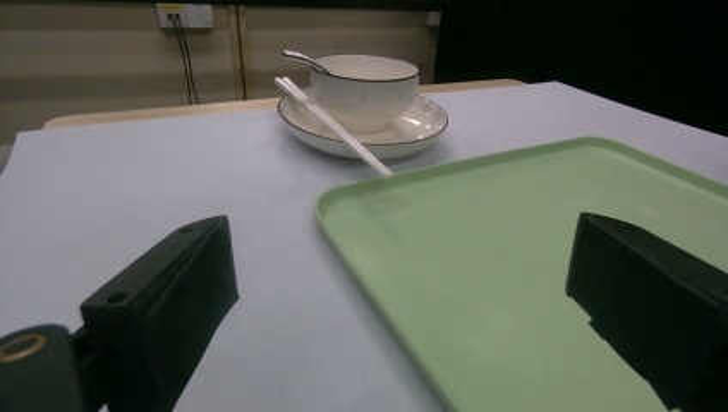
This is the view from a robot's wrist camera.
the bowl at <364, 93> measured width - 10.1 centimeters
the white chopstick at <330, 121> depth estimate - 34.9 centimeters
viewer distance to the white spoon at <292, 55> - 34.9 centimeters
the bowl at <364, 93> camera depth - 34.6 centimeters
